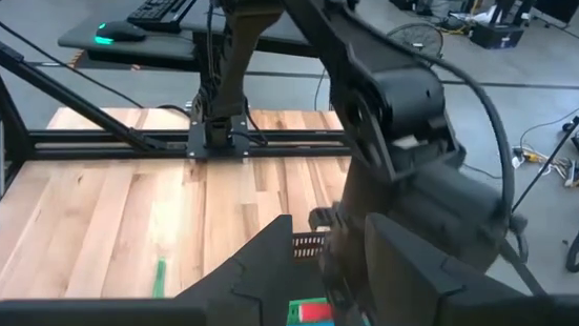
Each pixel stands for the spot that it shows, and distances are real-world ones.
Input: Compute the norm of the vector from pixel (286, 69) to pixel (358, 307).
Output: 2924 mm.
Input: Could you estimate how far pixel (159, 277) is from the camera?
Output: 504 mm.
Input: What distance separates pixel (189, 24) from pixel (310, 76)?
Output: 2120 mm.
Input: How much farther away does pixel (286, 69) sit than pixel (286, 175)?
Output: 2343 mm.
Input: Along the viewing direction, how far away is pixel (358, 307)?
Output: 286 mm.
Input: i need the depth for pixel (189, 24)
Output: 957 mm.
Input: So how far away from us is pixel (504, 54) in this picture?
Output: 3979 mm.
Input: What's the camera's distance to pixel (310, 76)?
Output: 2992 mm.
